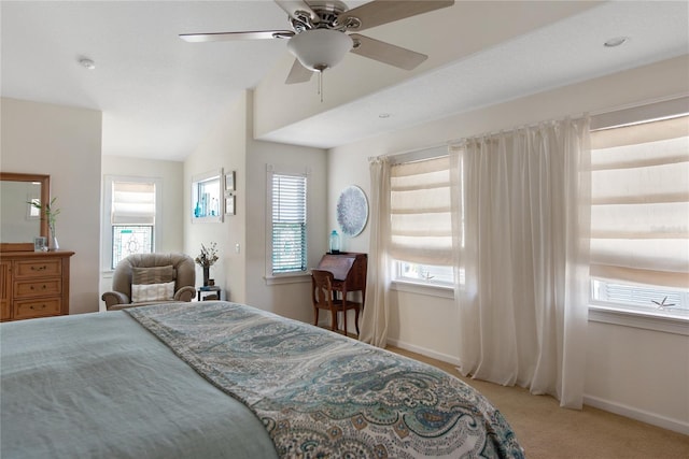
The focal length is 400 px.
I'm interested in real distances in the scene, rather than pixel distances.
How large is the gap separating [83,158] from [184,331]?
3.52 metres

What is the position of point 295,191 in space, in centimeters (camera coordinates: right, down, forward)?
(-64, -49, 516)

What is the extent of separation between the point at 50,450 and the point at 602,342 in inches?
129

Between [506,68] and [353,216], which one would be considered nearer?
[506,68]

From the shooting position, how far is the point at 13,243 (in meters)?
4.04

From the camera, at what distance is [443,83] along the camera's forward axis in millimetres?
3074

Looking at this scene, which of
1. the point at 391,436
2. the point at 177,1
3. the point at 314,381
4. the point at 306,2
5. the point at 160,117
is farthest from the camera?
the point at 160,117

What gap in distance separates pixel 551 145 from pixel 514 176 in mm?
373

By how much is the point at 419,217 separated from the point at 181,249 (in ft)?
13.9

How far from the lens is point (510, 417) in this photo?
9.12 ft

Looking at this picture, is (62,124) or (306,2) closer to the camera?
(306,2)

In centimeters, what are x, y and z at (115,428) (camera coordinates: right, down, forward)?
(-58, 51, 101)

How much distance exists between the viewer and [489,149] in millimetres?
3531

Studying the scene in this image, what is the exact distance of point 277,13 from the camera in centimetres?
350

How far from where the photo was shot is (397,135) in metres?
4.46

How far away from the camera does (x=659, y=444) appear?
2.43 meters

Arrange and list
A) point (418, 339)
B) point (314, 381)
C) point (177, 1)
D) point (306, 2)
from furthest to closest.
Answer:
point (418, 339) → point (177, 1) → point (306, 2) → point (314, 381)

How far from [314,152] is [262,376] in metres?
4.27

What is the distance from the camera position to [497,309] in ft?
11.4

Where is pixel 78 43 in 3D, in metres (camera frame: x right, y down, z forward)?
(-2.38, -1.66, 3.55)

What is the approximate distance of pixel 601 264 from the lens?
2.90m

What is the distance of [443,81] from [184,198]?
16.3 ft

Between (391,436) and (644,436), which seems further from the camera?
(644,436)
